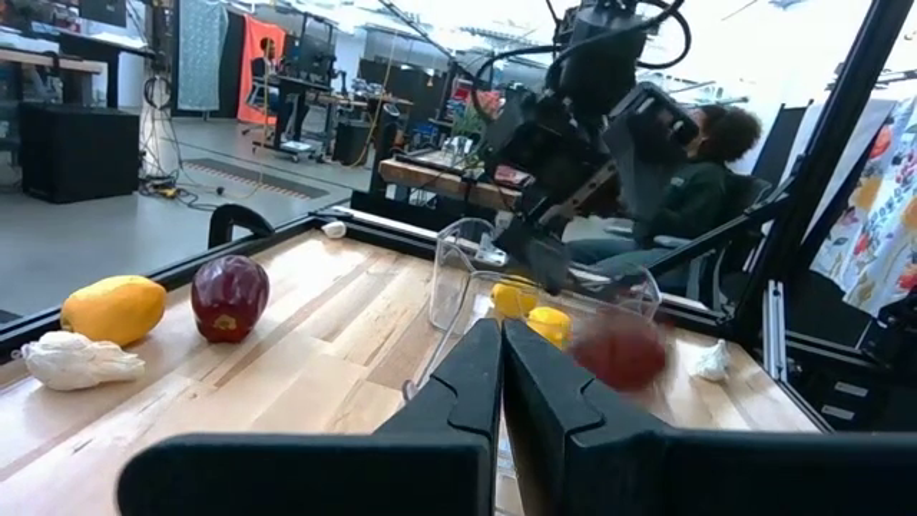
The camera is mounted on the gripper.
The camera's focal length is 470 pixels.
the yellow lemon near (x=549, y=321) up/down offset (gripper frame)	0.194 m down
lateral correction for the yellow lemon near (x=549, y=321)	right
